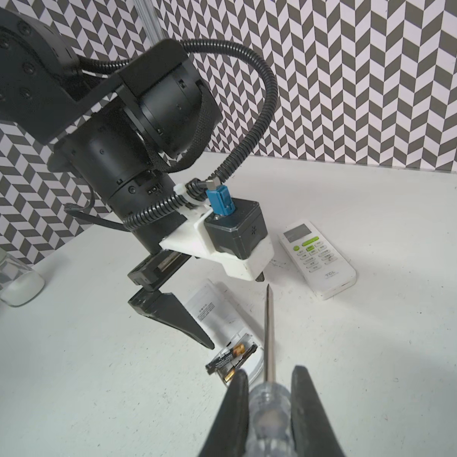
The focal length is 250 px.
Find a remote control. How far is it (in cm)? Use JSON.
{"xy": [329, 273], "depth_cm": 32.2}
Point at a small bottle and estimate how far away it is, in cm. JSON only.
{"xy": [1, 272], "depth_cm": 43.4}
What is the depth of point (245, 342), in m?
0.292
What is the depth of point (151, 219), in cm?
17.9
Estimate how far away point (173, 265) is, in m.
0.220
